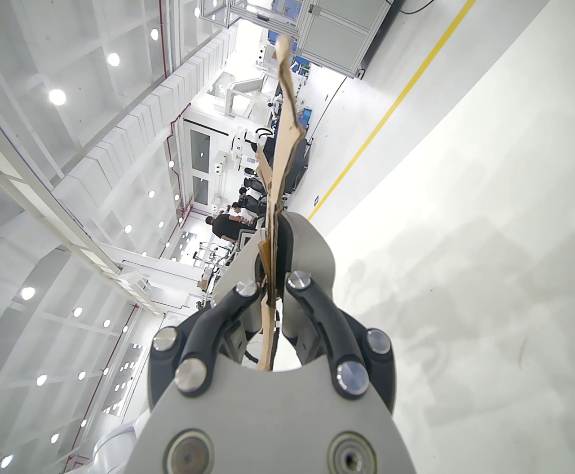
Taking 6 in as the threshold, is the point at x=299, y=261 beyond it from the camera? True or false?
false
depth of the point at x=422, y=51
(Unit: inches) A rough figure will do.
About 55 in.
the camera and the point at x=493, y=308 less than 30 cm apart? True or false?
true
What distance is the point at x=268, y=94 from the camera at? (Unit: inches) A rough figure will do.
Roughly 195 in from the viewpoint.
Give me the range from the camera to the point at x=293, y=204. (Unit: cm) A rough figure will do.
The point at x=293, y=204 sits about 323 cm away.
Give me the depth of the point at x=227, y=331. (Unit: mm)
73 mm from the camera.
